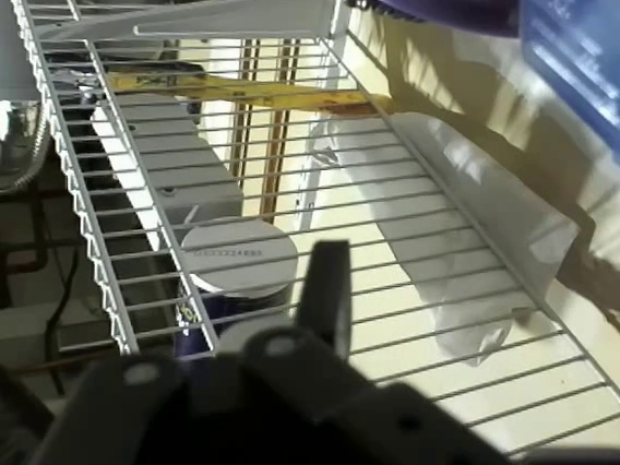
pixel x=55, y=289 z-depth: 211.7 cm
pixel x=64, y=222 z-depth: 223.7 cm
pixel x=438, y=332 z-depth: 56.1 cm
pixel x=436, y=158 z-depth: 73.3 cm
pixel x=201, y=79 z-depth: 81.4 cm
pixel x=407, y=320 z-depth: 59.1 cm
